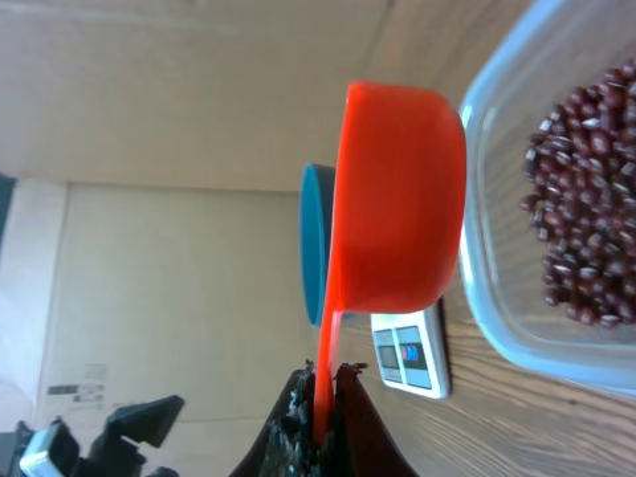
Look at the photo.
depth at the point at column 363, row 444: 6.2 cm
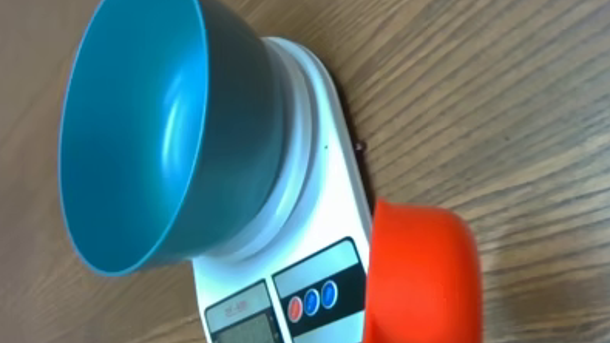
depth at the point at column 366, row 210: 26.7 cm
